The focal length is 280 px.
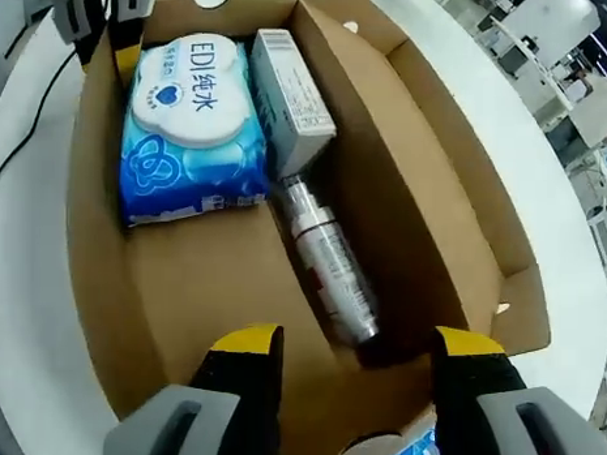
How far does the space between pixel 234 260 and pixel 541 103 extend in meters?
3.102

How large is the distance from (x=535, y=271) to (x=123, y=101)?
0.368 meters

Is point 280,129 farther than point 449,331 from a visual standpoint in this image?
Yes

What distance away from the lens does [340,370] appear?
170mm

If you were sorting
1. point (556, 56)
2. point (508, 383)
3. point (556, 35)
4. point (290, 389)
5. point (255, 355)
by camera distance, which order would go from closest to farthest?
point (508, 383), point (255, 355), point (290, 389), point (556, 35), point (556, 56)

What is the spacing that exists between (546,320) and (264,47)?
0.856 feet

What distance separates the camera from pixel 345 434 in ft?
0.310

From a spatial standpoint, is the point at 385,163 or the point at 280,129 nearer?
the point at 385,163

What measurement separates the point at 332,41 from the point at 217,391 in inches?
8.12

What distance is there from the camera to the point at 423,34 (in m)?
0.464

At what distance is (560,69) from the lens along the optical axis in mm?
2609

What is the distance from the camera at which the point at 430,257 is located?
4.94 inches

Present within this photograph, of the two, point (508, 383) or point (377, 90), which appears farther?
point (377, 90)

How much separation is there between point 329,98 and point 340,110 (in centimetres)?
1.3

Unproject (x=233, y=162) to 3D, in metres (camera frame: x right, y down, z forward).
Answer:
(-0.039, -0.035, 0.145)

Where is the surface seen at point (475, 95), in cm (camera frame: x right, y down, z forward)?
(34.0, -26.6, 43.0)

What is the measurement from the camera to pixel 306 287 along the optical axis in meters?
0.185

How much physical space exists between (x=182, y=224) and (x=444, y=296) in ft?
0.533

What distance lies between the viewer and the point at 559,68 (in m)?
2.619

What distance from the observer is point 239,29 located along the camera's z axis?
17.9 cm

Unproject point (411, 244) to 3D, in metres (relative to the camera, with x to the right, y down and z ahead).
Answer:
(0.055, 0.009, 0.134)

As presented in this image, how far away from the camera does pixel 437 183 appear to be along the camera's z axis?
0.558 feet

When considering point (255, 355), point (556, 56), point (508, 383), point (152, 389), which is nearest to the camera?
point (508, 383)
